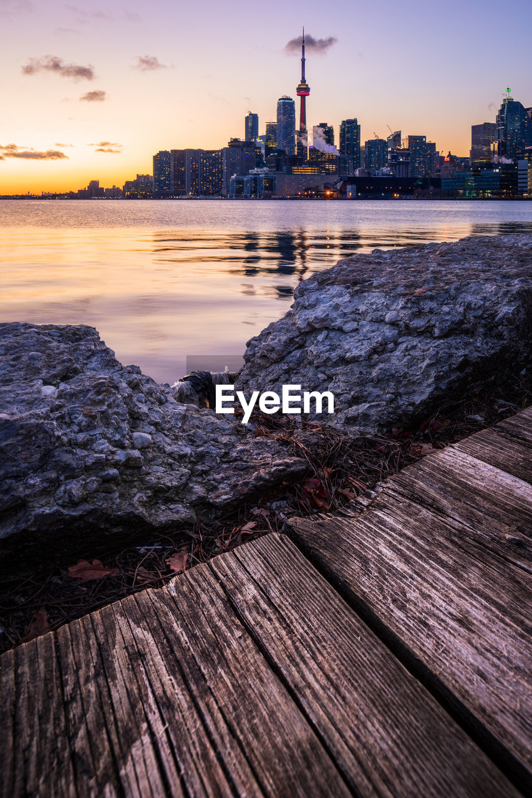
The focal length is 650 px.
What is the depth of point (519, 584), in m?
0.869
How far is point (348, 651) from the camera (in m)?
0.782
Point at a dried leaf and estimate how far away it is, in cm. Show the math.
Position in the image: (90, 570)
Endpoints: (68, 570), (117, 570)
Size in pixels = 117 - 68 = 49 px
Real size: about 7.5 cm
Distance from the camera = focal length * real size / size in pixels = 650 * 7.5 / 49 = 99.5 cm
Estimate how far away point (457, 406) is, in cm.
146.1
